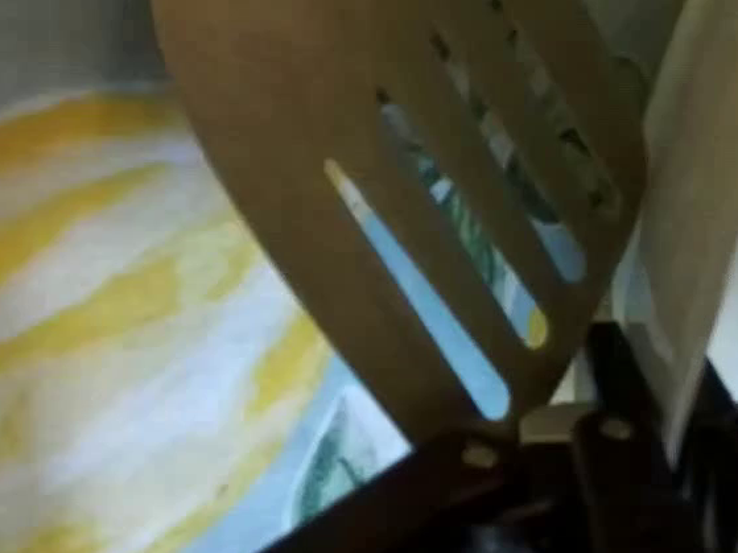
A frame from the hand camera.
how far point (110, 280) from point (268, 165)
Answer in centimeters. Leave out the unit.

2.5

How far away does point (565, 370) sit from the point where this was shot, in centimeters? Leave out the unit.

15.8

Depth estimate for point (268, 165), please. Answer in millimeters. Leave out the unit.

129

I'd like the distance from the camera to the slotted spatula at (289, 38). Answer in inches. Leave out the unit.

5.0

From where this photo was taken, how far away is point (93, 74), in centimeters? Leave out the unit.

11.8

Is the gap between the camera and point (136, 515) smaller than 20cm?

yes

